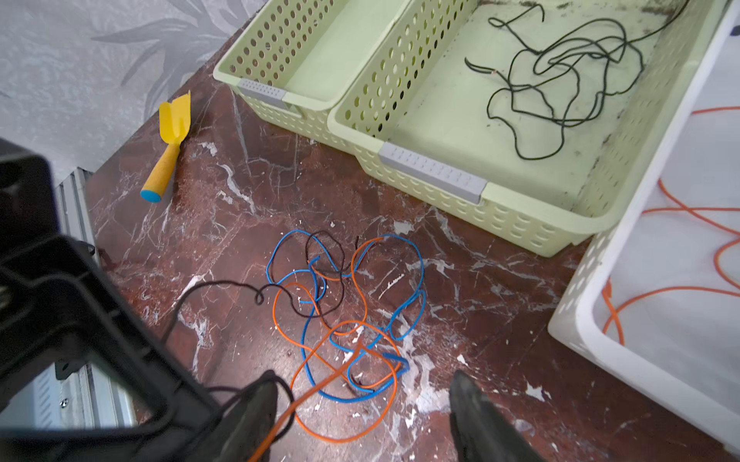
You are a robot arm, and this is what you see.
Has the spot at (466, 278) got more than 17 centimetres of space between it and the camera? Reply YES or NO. YES
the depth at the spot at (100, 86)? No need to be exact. 49 centimetres
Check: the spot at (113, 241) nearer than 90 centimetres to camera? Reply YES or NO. YES
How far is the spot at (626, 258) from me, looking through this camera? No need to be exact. 19 centimetres
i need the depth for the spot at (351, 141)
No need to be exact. 21 centimetres
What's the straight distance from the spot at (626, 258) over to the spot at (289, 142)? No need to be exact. 36 centimetres
